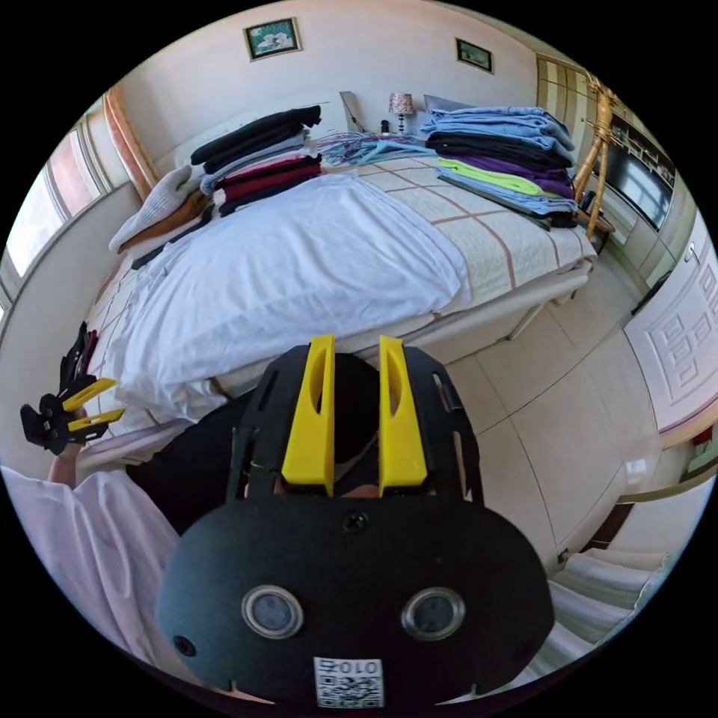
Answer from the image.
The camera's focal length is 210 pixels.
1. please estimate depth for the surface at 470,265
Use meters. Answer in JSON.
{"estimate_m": 0.283}
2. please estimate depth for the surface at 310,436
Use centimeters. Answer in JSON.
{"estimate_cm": 7.0}
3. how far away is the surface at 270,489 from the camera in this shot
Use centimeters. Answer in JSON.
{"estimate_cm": 5.5}
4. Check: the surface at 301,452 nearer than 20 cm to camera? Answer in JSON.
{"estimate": true}
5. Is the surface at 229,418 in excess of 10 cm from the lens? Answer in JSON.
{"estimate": true}
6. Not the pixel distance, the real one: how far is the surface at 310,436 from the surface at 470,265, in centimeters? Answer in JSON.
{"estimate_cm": 34.2}
